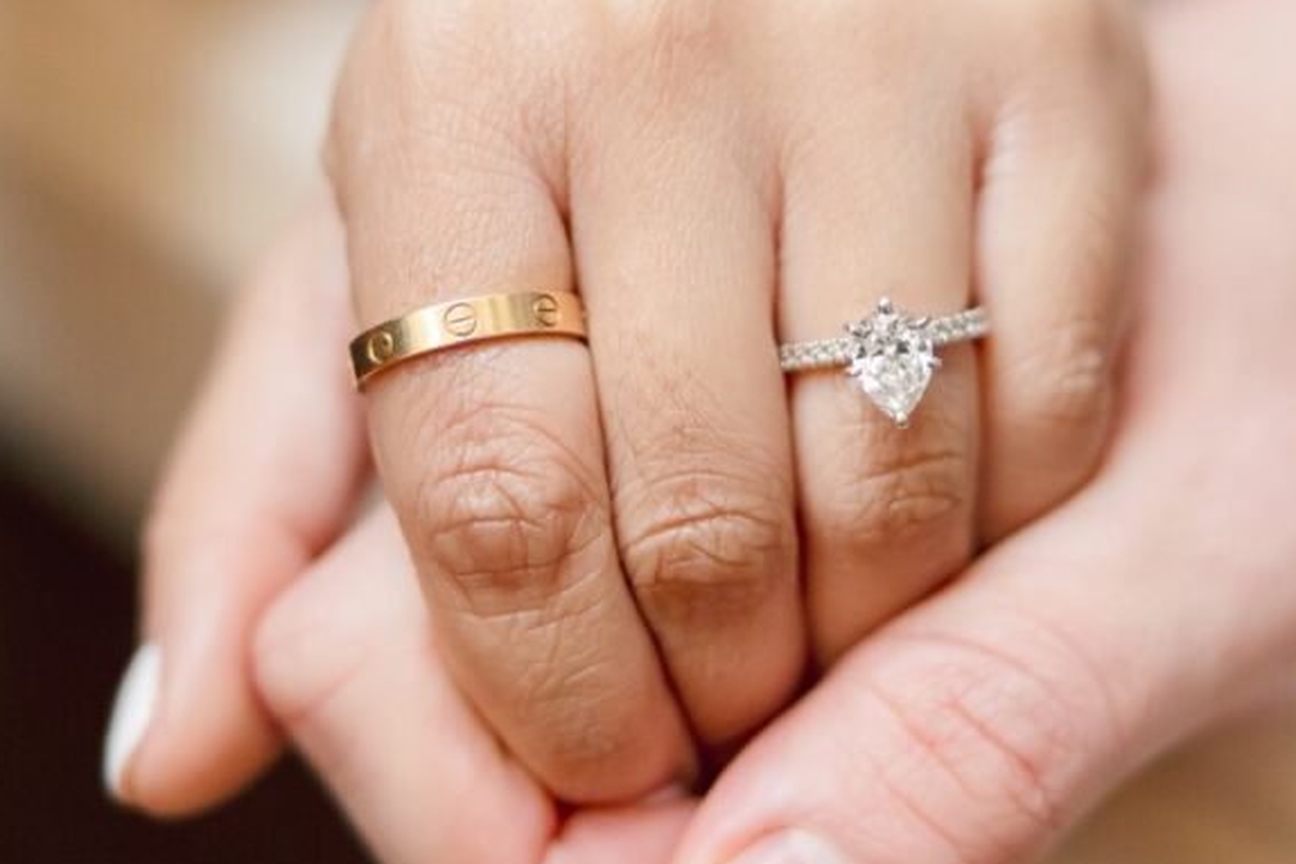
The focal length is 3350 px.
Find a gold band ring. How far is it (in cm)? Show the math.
Pixel: (466, 325)
Endpoints: (351, 350), (579, 303)
Span in the image = √((579 − 351)² + (350 − 303)²) = 233 px
Physical span ≈ 1.9 cm
Distance from the camera = focal length × physical span / span in the image = 3350 × 1.9 / 233 = 27.3 cm
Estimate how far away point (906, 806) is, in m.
0.28
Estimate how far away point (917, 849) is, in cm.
27.4
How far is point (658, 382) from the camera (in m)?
0.27
